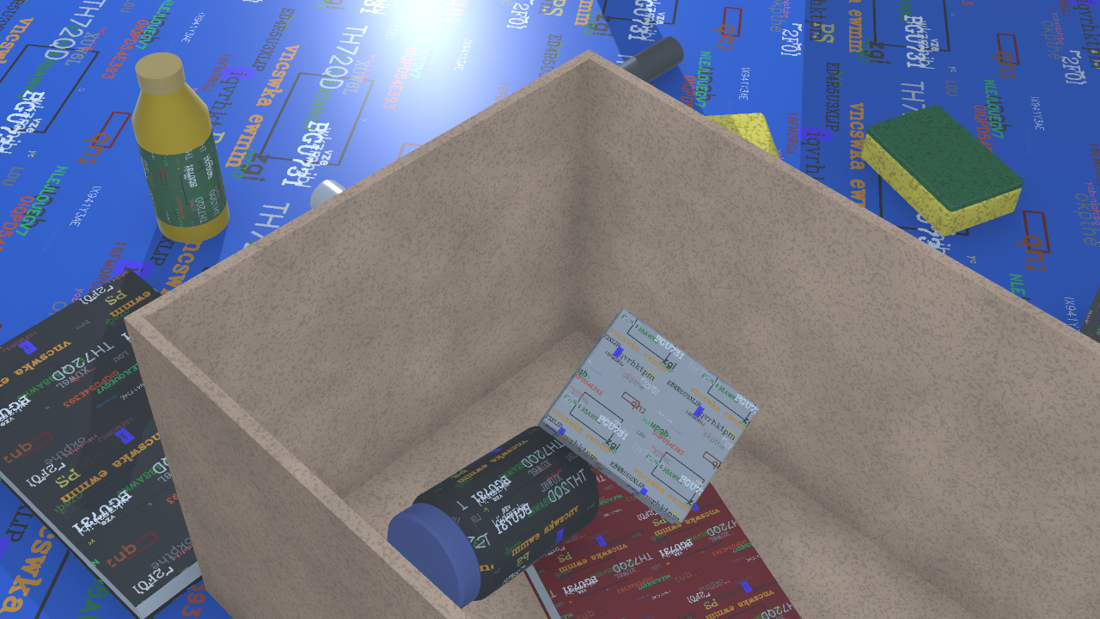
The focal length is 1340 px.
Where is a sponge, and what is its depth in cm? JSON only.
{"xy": [941, 169], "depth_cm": 97.6}
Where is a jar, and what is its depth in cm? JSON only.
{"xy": [497, 516], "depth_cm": 67.2}
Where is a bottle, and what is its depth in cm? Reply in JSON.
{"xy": [178, 152], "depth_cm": 89.6}
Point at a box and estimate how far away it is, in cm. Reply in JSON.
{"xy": [649, 417], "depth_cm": 69.7}
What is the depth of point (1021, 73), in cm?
111.4
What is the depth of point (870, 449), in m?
0.736
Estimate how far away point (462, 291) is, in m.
0.770
